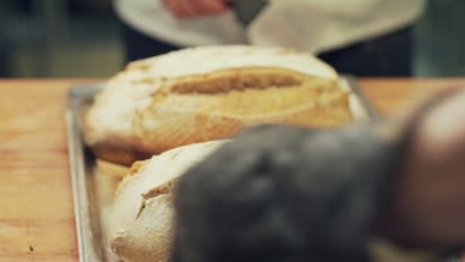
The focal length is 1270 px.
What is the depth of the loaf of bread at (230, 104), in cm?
108.7
